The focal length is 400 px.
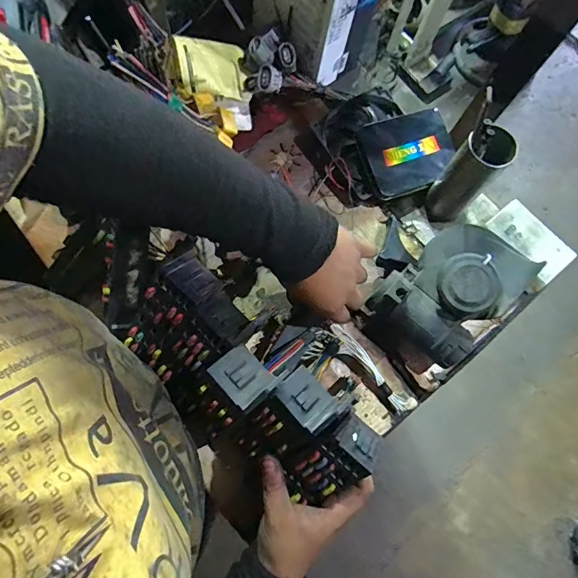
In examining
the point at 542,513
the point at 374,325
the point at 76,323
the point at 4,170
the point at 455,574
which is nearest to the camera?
the point at 4,170

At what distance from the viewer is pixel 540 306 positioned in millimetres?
1399

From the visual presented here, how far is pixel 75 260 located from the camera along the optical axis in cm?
42.1

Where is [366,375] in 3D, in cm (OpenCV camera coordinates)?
(8.8, 9.8, 45.2)

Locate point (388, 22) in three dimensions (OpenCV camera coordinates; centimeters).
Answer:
(30.1, -80.2, 120.1)

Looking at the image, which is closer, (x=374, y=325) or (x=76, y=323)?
(x=76, y=323)

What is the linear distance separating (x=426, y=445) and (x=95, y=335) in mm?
1267

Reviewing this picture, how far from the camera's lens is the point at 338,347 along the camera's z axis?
17.19 inches

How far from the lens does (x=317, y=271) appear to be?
353 mm

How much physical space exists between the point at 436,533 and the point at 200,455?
3.522 ft

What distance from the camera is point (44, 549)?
0.172 meters

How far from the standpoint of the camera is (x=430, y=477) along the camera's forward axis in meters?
1.242

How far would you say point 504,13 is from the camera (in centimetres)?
156.4

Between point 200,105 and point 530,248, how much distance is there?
1.394 ft

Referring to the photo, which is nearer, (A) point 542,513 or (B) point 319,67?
(B) point 319,67

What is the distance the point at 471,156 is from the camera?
419 millimetres

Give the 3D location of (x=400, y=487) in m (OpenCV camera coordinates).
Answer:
(0.349, 0.625, 1.253)

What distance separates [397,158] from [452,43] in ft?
5.064

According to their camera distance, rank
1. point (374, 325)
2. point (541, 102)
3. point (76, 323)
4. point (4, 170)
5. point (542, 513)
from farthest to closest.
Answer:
1. point (541, 102)
2. point (542, 513)
3. point (374, 325)
4. point (76, 323)
5. point (4, 170)

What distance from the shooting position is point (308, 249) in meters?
0.334

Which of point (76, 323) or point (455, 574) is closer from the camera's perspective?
point (76, 323)

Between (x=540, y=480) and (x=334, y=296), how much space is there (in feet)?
4.582

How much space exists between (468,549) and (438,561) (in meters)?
0.098
